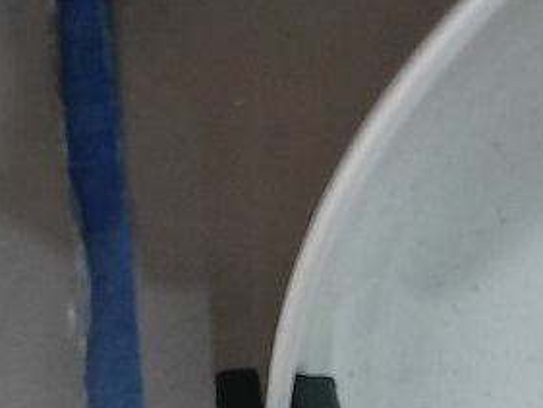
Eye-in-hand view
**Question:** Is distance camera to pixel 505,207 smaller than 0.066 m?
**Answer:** No.

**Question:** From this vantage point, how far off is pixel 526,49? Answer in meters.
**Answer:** 0.144 m.

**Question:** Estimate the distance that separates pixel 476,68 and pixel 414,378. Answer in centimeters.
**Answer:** 6.0 cm.

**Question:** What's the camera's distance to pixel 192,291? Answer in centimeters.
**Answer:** 15.4 cm.

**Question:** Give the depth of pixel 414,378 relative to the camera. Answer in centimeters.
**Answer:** 17.0 cm.

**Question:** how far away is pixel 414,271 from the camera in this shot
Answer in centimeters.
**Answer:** 16.1 cm.

